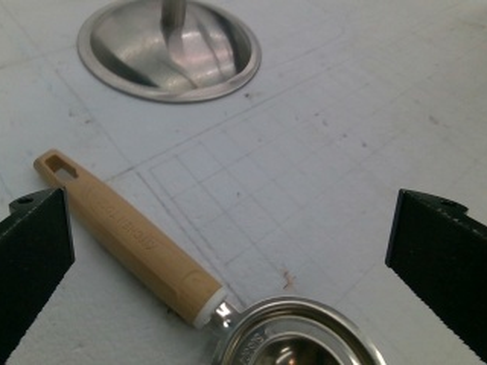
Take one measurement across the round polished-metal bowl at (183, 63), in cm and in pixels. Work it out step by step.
True span ≈ 14.4 cm
Edges: (79, 50), (259, 50)
Apparent span = 259 − 79 = 180 px
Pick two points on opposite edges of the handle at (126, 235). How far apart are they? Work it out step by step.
True span ≈ 2.3 cm
Edges: (111, 252), (144, 216)
Apparent span = √((144 − 111)² + (252 − 216)²) = 49 px
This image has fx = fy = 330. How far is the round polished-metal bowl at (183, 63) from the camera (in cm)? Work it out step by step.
Distance from the camera = focal length × true span ÷ apparent span = 330 × 14.4 ÷ 180 = 26.4 cm
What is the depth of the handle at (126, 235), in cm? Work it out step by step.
Distance from the camera = focal length × true span ÷ apparent span = 330 × 2.3 ÷ 49 = 15.5 cm
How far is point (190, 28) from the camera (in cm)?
27.5
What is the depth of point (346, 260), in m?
0.177
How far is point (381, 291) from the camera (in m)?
0.169
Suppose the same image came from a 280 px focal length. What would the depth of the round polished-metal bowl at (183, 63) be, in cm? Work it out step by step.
Distance from the camera = focal length × true span ÷ apparent span = 280 × 14.4 ÷ 180 = 22.4 cm
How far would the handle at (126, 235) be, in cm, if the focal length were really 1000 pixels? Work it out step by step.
Distance from the camera = focal length × true span ÷ apparent span = 1000 × 2.3 ÷ 49 = 46.9 cm
